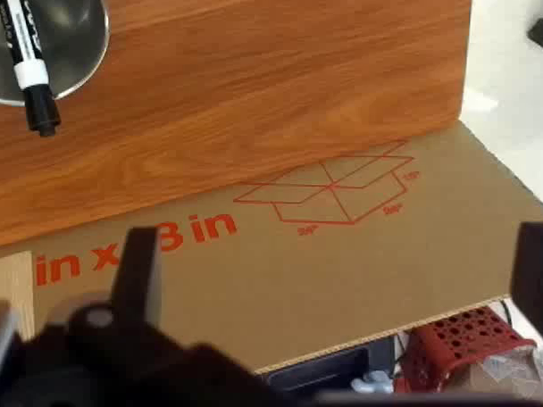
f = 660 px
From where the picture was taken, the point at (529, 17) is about 138.2 centimeters away.
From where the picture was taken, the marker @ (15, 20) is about 34.3 centimeters away.
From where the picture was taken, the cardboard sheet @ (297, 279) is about 45.0 centimeters away.
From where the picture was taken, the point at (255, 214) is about 49.8 centimeters away.
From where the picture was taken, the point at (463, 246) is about 45.5 centimeters away.
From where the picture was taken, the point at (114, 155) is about 47.4 centimeters away.
